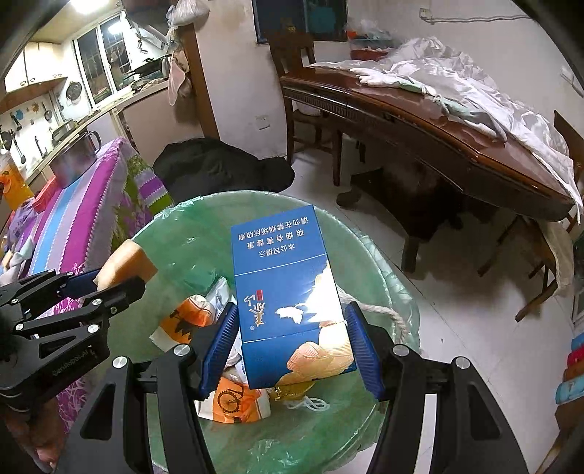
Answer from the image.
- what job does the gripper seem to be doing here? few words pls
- throwing away rubbish
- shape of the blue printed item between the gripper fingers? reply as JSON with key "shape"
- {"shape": "rectangular"}
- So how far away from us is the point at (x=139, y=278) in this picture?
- around 0.139 m
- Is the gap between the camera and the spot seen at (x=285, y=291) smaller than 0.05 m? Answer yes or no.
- no
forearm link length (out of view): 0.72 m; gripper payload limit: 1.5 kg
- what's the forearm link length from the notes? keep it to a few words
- 0.72 m
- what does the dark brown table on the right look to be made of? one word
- wood
